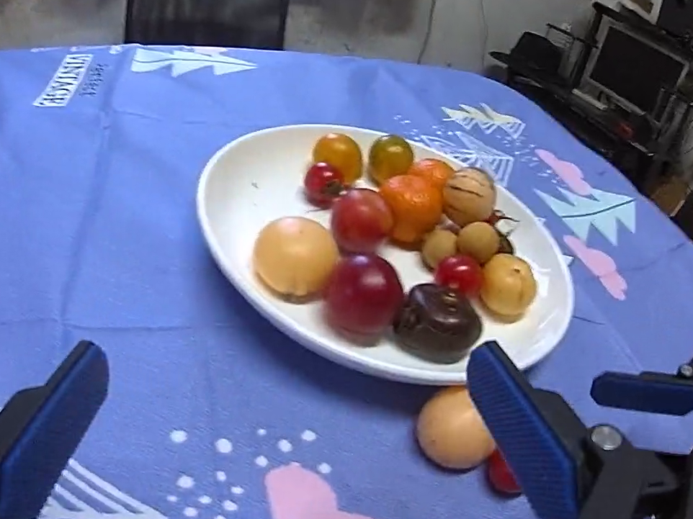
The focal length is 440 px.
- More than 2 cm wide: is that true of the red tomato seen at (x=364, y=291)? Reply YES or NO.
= YES
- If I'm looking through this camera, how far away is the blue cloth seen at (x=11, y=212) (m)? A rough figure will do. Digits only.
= 0.25
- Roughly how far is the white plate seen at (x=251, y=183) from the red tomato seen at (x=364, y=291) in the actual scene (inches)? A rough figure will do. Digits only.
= 6
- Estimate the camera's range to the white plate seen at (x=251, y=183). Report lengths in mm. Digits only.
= 316
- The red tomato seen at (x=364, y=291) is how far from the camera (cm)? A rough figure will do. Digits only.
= 20
